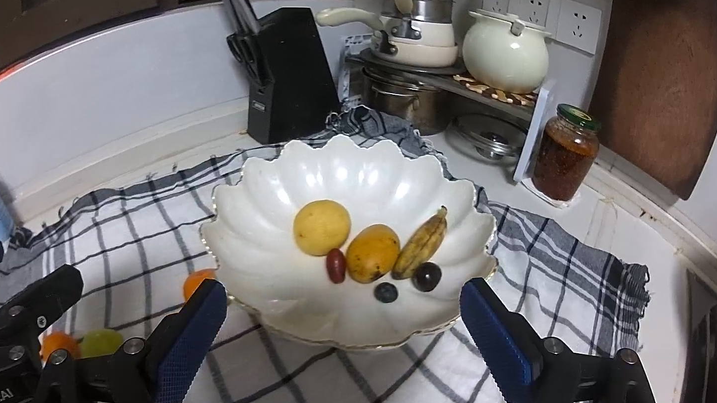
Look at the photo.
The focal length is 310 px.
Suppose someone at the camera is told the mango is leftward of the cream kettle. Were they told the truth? Yes.
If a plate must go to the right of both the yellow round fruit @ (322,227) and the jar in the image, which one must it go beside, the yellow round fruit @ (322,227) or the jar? The jar.
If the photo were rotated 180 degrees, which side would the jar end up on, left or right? Left.
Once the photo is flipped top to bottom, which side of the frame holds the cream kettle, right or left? Right.
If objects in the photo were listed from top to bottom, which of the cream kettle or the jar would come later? The jar.
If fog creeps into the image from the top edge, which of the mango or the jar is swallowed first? The jar.
